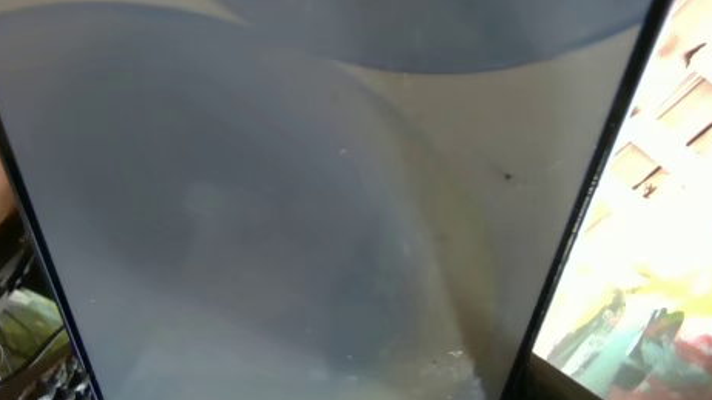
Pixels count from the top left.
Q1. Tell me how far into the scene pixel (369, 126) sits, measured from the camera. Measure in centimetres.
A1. I'd estimate 6.4 cm.

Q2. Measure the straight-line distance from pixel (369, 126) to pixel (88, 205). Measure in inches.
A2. Roughly 1.6 in.

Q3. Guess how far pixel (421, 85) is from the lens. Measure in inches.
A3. 2.4 in or so.

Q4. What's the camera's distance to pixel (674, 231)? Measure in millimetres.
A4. The camera is 1081 mm from pixel (674, 231).

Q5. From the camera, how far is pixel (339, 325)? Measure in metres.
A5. Somewhere near 0.082 m.

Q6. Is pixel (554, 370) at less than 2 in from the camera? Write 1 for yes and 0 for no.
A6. 0

